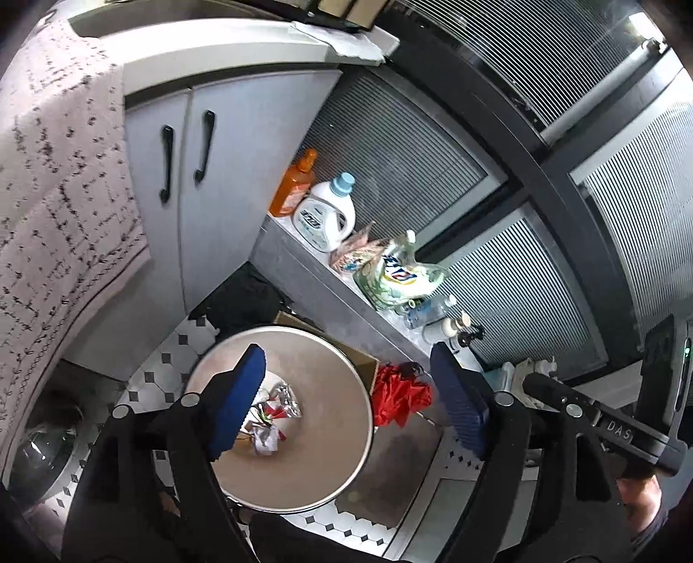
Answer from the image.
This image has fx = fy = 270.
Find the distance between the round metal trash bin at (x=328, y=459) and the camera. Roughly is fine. It's about 0.33m away.
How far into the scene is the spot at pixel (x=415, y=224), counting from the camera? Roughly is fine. The depth is 0.73m.
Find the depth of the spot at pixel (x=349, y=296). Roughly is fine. 0.85m.
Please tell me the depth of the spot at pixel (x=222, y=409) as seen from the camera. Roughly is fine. I'd say 0.07m.
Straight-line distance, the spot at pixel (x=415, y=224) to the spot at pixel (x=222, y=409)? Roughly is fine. Around 0.72m.
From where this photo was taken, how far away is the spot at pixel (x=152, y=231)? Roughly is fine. The camera is 0.32m from the spot at pixel (x=152, y=231).
